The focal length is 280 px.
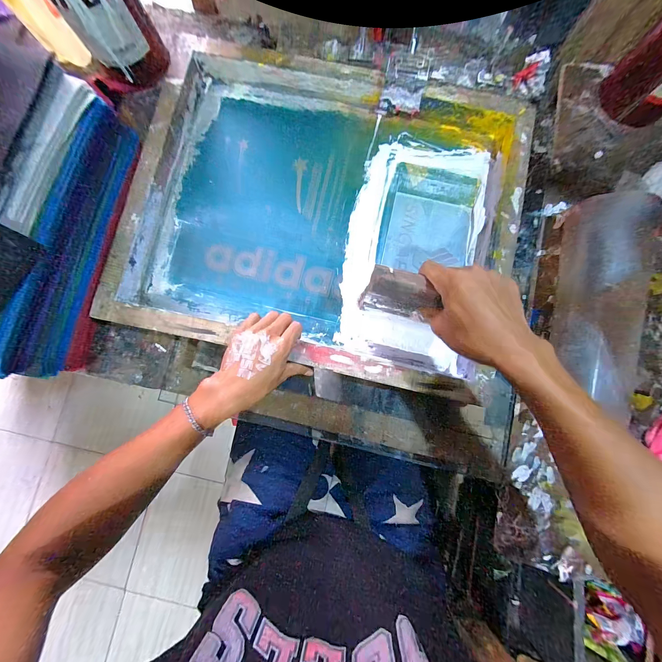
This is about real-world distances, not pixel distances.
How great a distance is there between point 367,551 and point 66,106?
0.670 metres

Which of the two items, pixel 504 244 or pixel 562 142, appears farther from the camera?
pixel 562 142

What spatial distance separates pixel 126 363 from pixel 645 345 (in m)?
0.787

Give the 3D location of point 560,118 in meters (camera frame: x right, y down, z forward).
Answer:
(0.362, -0.334, 0.446)

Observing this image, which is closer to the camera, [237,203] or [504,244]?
[504,244]

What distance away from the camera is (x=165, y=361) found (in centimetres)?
43.6

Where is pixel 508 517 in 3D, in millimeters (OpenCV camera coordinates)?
(246, 258, 392)

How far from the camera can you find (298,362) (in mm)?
381

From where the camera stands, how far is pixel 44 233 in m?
0.334

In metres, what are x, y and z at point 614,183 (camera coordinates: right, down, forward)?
(0.419, -0.218, 0.418)

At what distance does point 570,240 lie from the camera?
402mm

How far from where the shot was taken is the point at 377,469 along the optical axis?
44.6cm

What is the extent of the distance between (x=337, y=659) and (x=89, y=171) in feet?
1.873

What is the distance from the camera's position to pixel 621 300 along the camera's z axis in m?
0.351

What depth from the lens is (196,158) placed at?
45.3cm

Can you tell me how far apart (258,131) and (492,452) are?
61.5cm

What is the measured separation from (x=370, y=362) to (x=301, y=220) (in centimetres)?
25.2

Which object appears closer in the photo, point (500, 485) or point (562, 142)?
point (500, 485)

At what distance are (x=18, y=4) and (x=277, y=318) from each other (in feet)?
1.862

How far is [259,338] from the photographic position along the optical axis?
0.333 meters

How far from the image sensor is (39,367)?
1.219 feet
